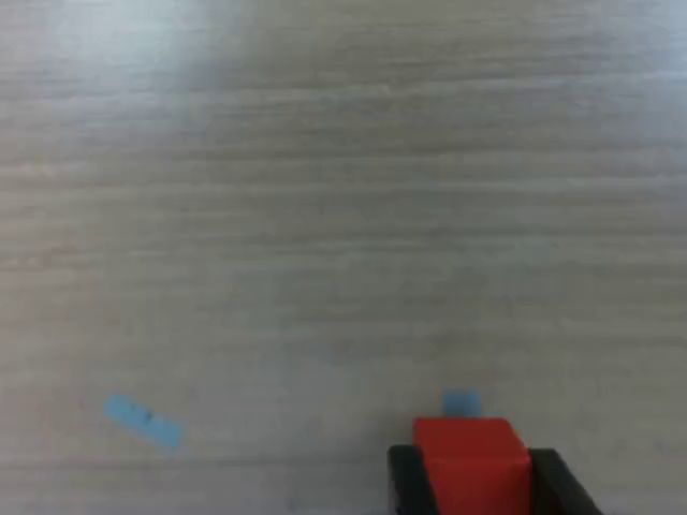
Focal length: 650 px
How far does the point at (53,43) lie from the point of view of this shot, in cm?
I'd estimate 17.1 centimetres.
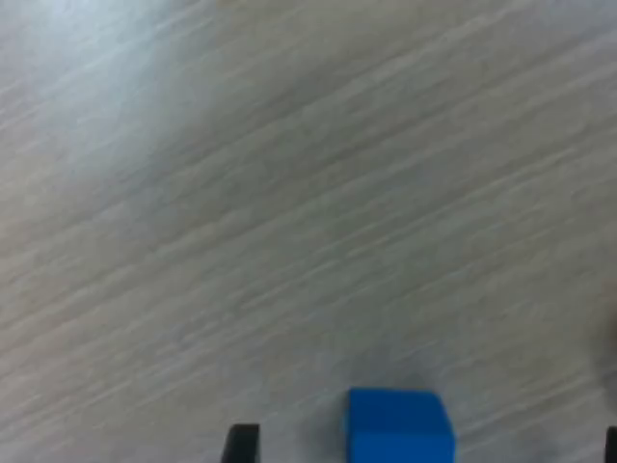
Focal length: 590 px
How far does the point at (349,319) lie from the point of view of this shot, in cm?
I'd estimate 16.9 centimetres.
